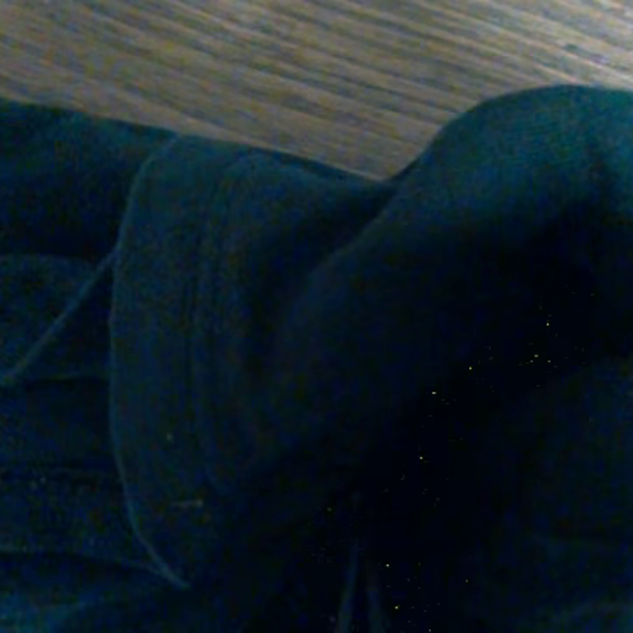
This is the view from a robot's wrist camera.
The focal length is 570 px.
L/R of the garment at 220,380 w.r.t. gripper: Left.
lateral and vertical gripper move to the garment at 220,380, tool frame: 2.2 cm left, 2.4 cm up.
